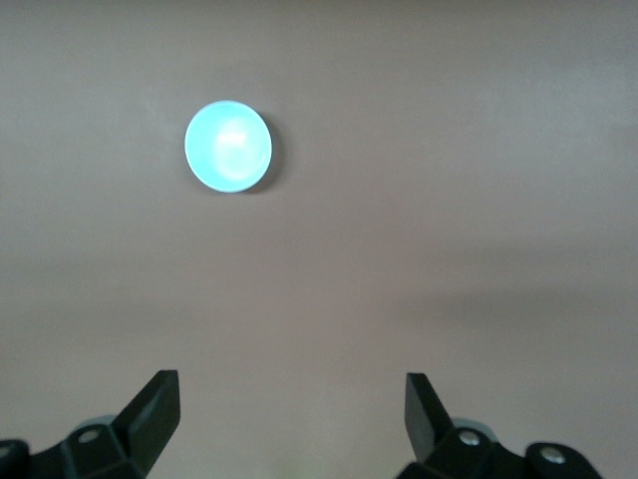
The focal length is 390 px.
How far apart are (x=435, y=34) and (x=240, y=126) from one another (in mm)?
299

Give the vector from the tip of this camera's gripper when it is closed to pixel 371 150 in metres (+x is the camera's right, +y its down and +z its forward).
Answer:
(0.083, -0.192, 0.397)

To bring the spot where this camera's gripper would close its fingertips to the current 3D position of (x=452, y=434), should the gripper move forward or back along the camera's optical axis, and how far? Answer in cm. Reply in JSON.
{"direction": "back", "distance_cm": 5.7}

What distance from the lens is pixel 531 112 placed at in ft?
1.778

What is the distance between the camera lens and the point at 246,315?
61.6cm

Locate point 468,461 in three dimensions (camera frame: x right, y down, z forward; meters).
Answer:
(0.036, 0.055, 0.095)

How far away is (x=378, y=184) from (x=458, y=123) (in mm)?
141

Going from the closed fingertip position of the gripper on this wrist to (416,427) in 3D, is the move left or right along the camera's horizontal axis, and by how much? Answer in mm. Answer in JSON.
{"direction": "right", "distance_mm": 43}

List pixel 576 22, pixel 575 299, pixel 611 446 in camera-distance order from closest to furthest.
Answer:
pixel 576 22 < pixel 575 299 < pixel 611 446

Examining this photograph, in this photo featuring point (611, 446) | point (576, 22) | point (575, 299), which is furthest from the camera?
point (611, 446)

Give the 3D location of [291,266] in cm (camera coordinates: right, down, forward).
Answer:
(-4.6, 4.0, 59.8)

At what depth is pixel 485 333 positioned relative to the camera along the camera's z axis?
605 mm

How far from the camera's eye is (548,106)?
54.0 centimetres

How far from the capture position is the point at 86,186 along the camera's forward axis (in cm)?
58.8

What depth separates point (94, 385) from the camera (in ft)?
2.138

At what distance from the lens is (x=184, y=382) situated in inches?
25.31

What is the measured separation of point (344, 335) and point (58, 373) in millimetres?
491

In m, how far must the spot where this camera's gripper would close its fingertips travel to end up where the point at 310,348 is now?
0.472

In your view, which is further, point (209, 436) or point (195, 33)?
point (209, 436)

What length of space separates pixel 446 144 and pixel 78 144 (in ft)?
1.796

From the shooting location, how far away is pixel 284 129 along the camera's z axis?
0.561 meters

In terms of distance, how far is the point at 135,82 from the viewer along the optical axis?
0.557 metres

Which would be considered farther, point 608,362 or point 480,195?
point 608,362

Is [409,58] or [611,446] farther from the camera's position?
[611,446]

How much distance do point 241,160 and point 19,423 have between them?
61.1cm

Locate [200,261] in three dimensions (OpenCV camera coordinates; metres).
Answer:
(-0.189, 0.033, 0.603)

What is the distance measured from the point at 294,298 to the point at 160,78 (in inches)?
15.01
